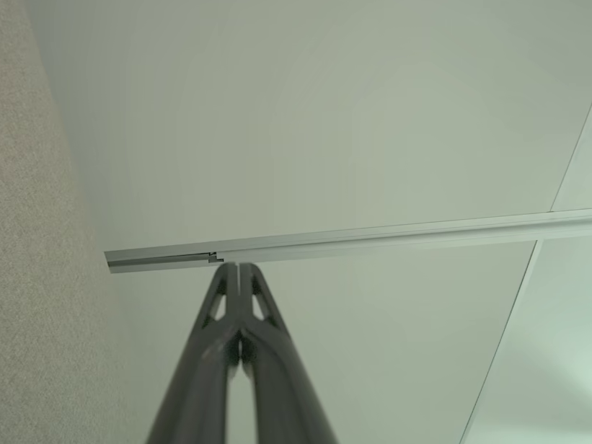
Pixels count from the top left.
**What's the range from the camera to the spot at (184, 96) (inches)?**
24.2 inches

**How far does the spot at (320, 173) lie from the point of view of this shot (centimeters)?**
73.1 centimeters

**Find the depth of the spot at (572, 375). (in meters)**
1.186 meters

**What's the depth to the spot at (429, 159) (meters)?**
0.763 meters

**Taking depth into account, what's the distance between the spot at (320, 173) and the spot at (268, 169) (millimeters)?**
105 millimeters

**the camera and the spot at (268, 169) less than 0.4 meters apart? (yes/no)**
no

